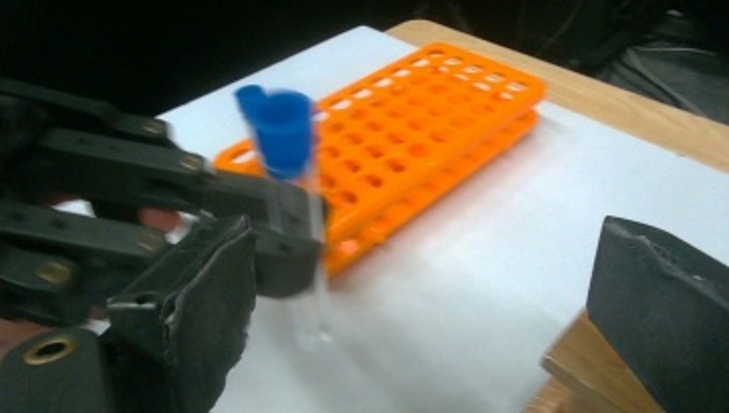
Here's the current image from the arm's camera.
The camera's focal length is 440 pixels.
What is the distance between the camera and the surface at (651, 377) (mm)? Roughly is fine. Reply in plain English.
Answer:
About 74 mm from the camera.
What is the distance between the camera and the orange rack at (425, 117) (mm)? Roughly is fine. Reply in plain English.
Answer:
About 328 mm from the camera.
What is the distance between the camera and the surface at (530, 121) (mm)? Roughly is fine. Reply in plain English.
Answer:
About 358 mm from the camera.
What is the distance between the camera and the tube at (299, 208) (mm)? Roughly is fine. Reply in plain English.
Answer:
About 139 mm from the camera.
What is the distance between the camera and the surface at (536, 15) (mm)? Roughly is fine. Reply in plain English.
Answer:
About 1418 mm from the camera.
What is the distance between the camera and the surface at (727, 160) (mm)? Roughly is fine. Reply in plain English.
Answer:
About 357 mm from the camera.
